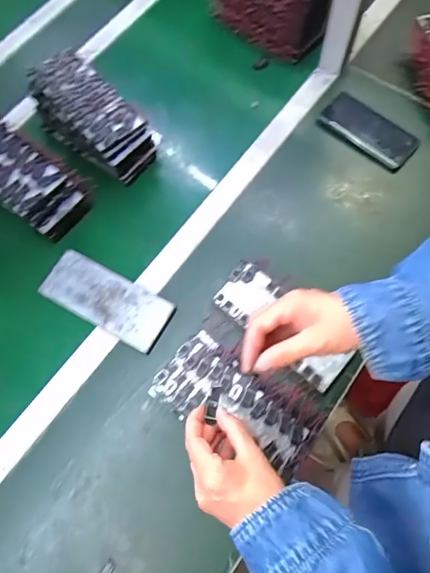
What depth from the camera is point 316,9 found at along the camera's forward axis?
0.666 m

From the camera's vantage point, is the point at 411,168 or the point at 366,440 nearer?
the point at 411,168

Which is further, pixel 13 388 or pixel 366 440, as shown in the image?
pixel 366 440

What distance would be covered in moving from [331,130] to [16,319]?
63.2 cm

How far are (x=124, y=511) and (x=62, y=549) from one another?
0.282ft

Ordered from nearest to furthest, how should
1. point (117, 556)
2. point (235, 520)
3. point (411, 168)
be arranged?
point (235, 520)
point (117, 556)
point (411, 168)

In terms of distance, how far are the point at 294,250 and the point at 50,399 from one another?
461mm

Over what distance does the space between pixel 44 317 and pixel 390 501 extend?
602mm

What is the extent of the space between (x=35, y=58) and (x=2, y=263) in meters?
0.633

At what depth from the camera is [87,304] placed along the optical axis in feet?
2.000

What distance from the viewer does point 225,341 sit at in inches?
22.92

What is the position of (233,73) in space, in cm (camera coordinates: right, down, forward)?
(3.3, -38.9, 74.8)

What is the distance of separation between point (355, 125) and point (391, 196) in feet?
0.445

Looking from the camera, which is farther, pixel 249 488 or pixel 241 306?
pixel 241 306

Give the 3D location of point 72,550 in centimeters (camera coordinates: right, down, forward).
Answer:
(-17.7, 32.8, 50.8)

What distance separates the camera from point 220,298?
0.591m

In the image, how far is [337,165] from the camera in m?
0.676

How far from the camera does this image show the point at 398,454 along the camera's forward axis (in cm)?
43.0

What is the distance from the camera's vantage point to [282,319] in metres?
0.377

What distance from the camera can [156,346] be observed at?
1.939 feet

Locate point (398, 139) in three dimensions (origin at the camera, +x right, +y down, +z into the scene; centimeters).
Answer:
(30.5, -24.4, 68.0)

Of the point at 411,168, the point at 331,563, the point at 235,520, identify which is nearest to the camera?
the point at 331,563

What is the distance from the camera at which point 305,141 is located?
673 mm
